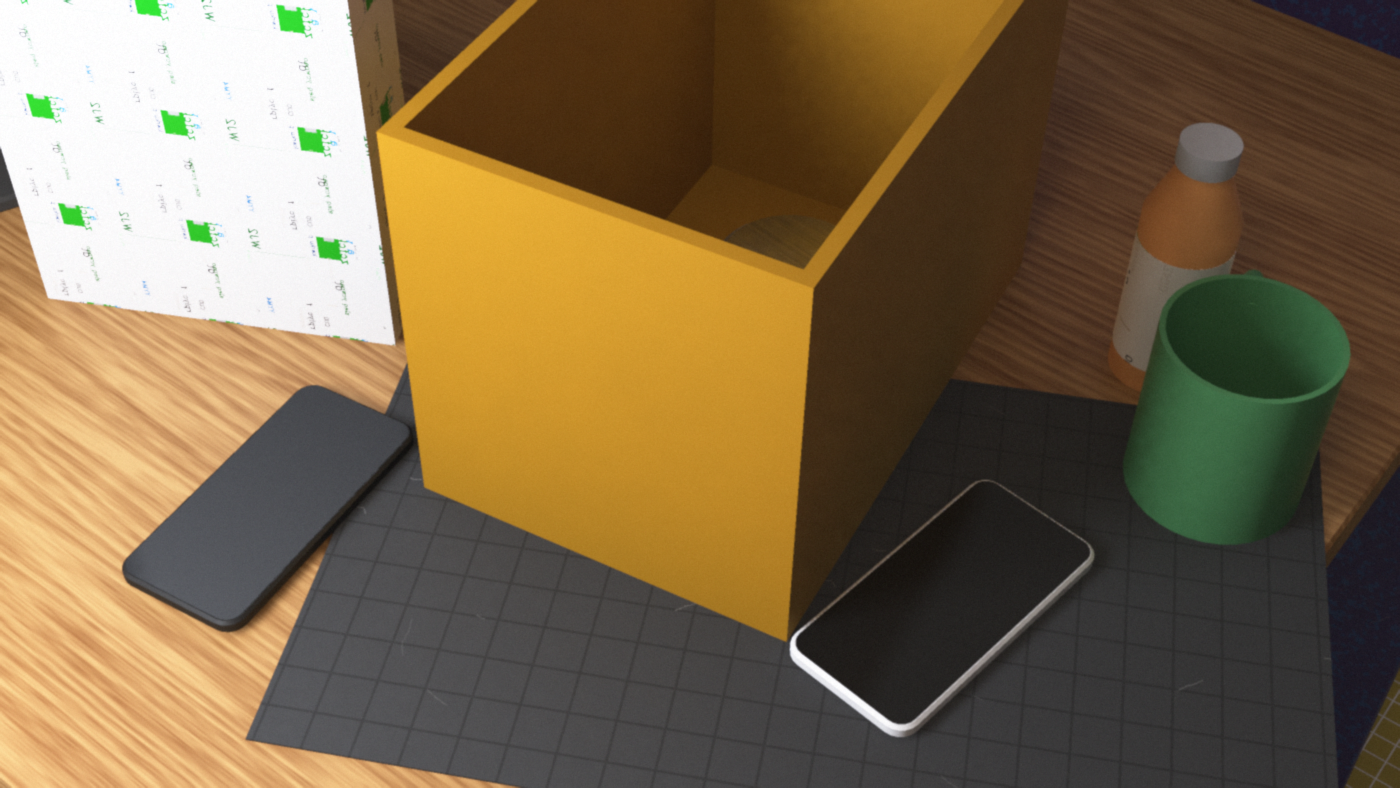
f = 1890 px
Operator: Find the depth of the bottle at (1178, 240). No need to be exact.
Robot: The distance between the camera and the bottle at (1178, 240) comes out to 0.92 meters.
Operator: Let me know the depth of the mug at (1224, 438). No need to be exact.
Robot: The distance between the lens and the mug at (1224, 438) is 0.87 meters.
Operator: What distance is the phone at (267, 508) from the camera at? No need to be exact.
Robot: The distance from the camera to the phone at (267, 508) is 0.92 meters.
Operator: How far are the bottle at (1178, 240) and the mug at (1224, 438) from each other? No need to be exact.
Robot: The segment joining the bottle at (1178, 240) and the mug at (1224, 438) has a length of 0.11 meters.
Operator: Depth estimate for the point at (1297, 247), please. No need to be exact.
Robot: Seen from the camera, the point at (1297, 247) lies at a depth of 1.08 meters.
Operator: From this vantage point, how far off is the point at (744, 179)? No need to be exact.
Robot: The camera is separated from the point at (744, 179) by 1.11 meters.
